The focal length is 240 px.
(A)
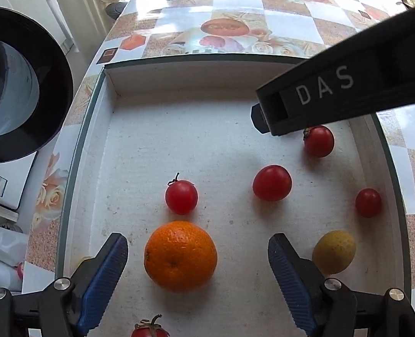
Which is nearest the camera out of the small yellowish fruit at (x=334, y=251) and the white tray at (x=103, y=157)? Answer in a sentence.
Comparing how far the small yellowish fruit at (x=334, y=251) and the white tray at (x=103, y=157) are from the camera, the nearer is the small yellowish fruit.
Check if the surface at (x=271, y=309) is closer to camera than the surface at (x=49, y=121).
yes
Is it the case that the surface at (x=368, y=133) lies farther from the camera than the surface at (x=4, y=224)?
no
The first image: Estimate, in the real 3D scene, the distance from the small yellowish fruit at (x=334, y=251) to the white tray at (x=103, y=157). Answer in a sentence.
Between the small yellowish fruit at (x=334, y=251) and the white tray at (x=103, y=157), the distance is 16.8 cm.
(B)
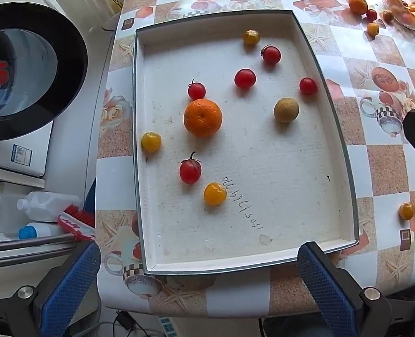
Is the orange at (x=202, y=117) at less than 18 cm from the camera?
no
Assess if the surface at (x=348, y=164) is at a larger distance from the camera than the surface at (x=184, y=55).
no
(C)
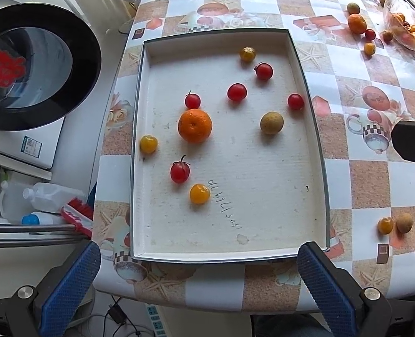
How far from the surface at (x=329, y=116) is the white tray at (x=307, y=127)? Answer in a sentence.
The estimated distance from the surface at (x=329, y=116) to the white tray at (x=307, y=127) is 4.4 cm.
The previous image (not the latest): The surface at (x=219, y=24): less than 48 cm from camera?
yes
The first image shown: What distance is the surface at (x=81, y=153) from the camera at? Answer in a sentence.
The image puts the surface at (x=81, y=153) at a depth of 13.7 cm.
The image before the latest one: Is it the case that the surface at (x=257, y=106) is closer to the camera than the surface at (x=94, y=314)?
yes
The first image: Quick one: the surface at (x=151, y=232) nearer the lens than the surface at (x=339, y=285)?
no
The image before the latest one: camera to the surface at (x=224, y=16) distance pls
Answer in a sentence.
The surface at (x=224, y=16) has a depth from the camera of 25.7 cm.
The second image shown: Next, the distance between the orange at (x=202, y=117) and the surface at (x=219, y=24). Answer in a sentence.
Going straight from the orange at (x=202, y=117) to the surface at (x=219, y=24) covers 14.7 cm.
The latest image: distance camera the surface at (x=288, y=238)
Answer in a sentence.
The camera is separated from the surface at (x=288, y=238) by 24.6 cm.
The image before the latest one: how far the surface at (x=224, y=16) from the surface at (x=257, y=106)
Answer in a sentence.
The distance of the surface at (x=224, y=16) from the surface at (x=257, y=106) is about 12.9 cm.
